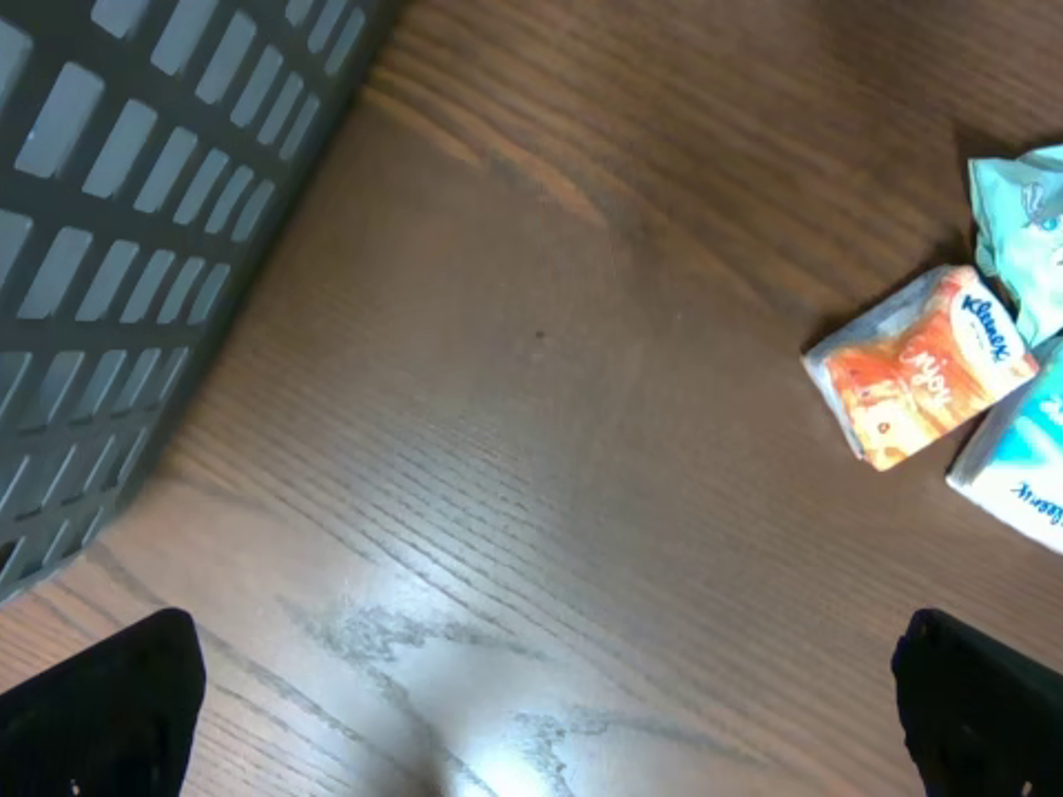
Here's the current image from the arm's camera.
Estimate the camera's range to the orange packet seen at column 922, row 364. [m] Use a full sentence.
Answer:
The z-distance from the camera to the orange packet seen at column 922, row 364 is 0.271 m.
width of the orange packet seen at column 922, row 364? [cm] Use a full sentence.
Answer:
A grasp on the orange packet seen at column 922, row 364 requires a jaw opening of about 7.3 cm.
